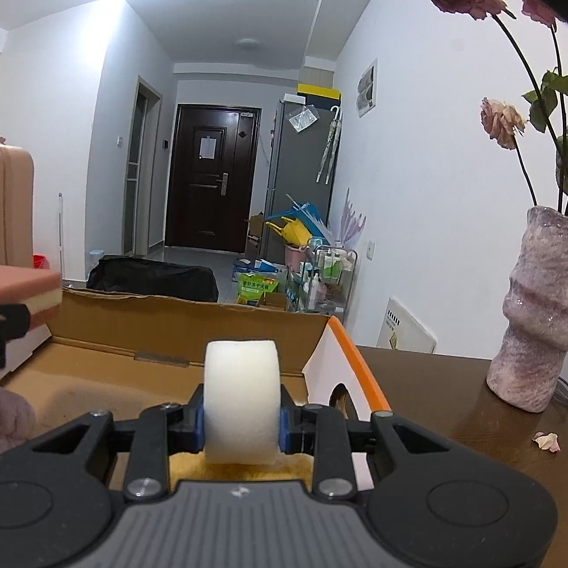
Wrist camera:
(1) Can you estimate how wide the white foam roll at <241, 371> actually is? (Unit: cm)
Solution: Probably around 2.7 centimeters.
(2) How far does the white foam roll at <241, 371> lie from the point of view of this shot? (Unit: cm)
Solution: That's 11.7 centimeters.
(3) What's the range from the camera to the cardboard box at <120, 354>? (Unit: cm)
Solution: Somewhere near 32.4 centimeters.
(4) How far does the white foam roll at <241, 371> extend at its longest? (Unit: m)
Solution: Roughly 0.047 meters at its longest.
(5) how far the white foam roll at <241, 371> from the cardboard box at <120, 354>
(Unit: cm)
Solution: Best guess: 24.3 centimeters.
